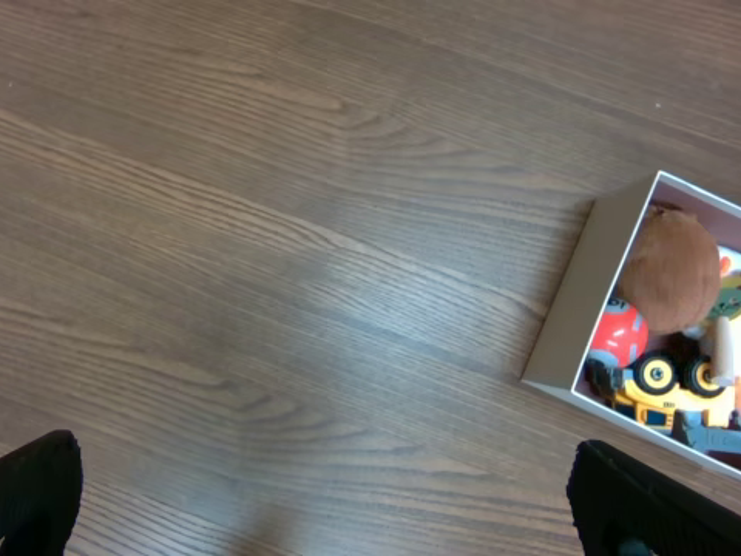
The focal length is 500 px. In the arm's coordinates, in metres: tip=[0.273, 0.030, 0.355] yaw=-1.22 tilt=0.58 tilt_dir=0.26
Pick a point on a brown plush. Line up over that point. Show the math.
Brown plush: pixel (669, 284)
Going straight down, the gripper lands at: (303, 363)
Offset right in the image ≈ 0.287 m
Offset up in the image ≈ 0.066 m
Image right, in the arm's axes = (cos(yaw), sin(yaw)) = (cos(-1.22), sin(-1.22)) = (0.344, -0.939)
Image up, in the arm's axes = (-sin(yaw), cos(yaw)) = (0.939, 0.344)
Move = offset right × image right + offset up × image up = 0.287 × (0.344, -0.939) + 0.066 × (0.939, 0.344) = (0.161, -0.247) m
Goal = tip + move = (0.273, 0.030) + (0.161, -0.247) = (0.434, -0.217) m
Length of the move = √(0.161² + (-0.247)²) = 0.295 m
Already lined up (within 0.02 m)? 0.295 ≥ 0.02, so no
